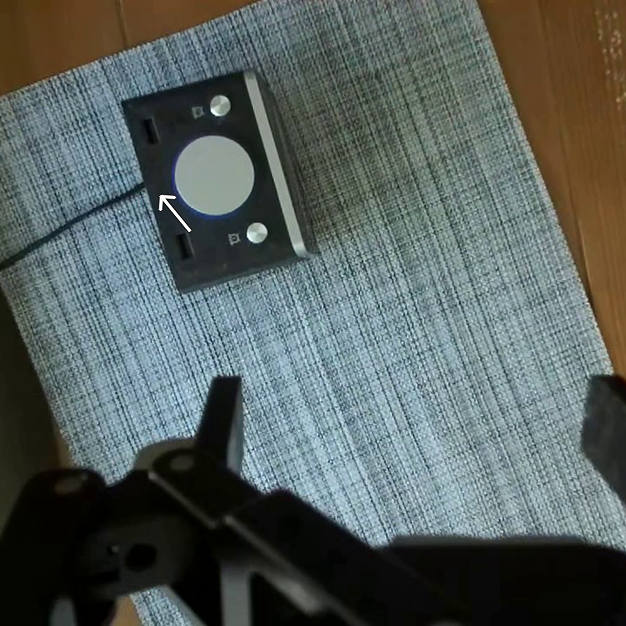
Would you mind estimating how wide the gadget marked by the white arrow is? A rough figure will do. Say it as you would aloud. Seven centimetres
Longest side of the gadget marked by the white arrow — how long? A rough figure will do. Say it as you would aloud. Ten centimetres
